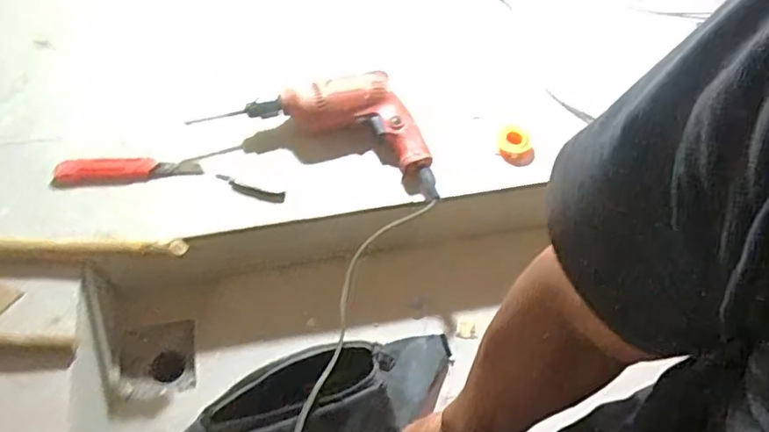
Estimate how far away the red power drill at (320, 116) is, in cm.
79.4
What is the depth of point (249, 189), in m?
0.760
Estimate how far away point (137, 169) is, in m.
0.758
